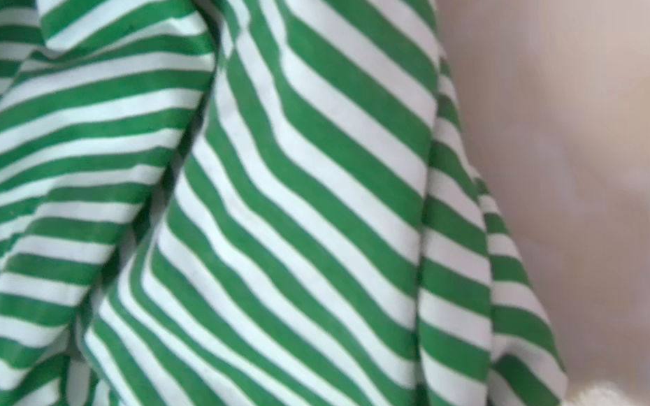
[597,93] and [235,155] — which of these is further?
[235,155]

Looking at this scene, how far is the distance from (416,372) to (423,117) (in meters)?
0.048

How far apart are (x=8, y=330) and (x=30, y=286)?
1.3cm

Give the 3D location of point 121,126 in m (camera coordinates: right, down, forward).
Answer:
(-0.048, -0.018, 0.134)

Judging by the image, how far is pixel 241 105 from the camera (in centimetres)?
11.0

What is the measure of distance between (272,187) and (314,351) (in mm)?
35

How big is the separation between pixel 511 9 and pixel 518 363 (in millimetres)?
74

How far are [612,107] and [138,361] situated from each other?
0.427ft

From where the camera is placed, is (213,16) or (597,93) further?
(213,16)

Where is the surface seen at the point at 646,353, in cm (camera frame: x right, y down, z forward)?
(7.2, 3.2, 9.4)

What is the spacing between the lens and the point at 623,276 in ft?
0.309

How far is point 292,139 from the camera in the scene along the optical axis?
0.100 metres

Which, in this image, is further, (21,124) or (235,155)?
(21,124)

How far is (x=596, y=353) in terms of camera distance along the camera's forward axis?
0.333ft

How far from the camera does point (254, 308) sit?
0.383 ft

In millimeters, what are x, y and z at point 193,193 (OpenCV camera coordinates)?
(-29, -2, 123)

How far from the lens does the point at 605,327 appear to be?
9.9 centimetres

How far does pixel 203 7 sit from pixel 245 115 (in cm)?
3.0

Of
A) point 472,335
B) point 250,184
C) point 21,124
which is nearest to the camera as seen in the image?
point 472,335

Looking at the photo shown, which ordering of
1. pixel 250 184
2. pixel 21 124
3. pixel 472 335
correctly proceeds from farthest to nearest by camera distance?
pixel 21 124 → pixel 250 184 → pixel 472 335

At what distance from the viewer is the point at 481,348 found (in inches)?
3.47

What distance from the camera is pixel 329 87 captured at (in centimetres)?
9.4

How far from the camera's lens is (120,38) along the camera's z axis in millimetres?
129
